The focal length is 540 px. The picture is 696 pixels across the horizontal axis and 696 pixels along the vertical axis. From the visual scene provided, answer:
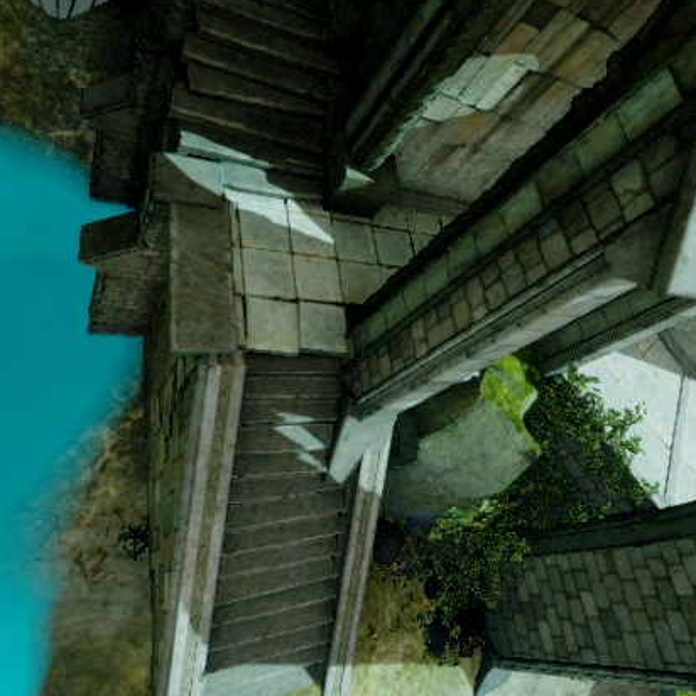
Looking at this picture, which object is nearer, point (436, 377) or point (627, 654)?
point (436, 377)

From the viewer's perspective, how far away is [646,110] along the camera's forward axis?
392 cm

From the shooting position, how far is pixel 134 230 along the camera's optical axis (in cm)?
885

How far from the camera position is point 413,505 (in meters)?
11.0

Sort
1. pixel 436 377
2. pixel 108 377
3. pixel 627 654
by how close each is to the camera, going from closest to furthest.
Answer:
pixel 436 377 < pixel 627 654 < pixel 108 377

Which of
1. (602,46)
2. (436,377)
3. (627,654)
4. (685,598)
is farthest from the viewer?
(627,654)

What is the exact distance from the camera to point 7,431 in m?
10.9

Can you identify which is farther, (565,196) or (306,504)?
(306,504)

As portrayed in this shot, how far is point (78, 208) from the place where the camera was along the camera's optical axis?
1280 cm

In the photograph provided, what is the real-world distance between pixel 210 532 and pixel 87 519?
364 centimetres

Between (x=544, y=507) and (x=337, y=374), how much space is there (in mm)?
6518

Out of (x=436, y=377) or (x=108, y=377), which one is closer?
(x=436, y=377)

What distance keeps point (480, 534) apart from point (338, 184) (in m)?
7.85

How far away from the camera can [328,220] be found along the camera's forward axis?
9009 mm

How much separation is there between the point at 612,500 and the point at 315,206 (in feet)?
26.3

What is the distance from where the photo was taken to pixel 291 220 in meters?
8.66

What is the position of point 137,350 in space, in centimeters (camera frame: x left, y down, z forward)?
(447, -2, 1211)

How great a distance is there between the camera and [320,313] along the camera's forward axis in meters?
8.31

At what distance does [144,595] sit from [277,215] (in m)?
6.54

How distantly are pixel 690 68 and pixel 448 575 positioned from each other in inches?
408

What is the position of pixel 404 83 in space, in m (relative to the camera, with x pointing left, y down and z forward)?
(-0.79, -3.68, 7.10)

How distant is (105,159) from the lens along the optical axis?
1159cm

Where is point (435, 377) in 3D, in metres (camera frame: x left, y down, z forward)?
(-1.10, 0.34, 6.74)
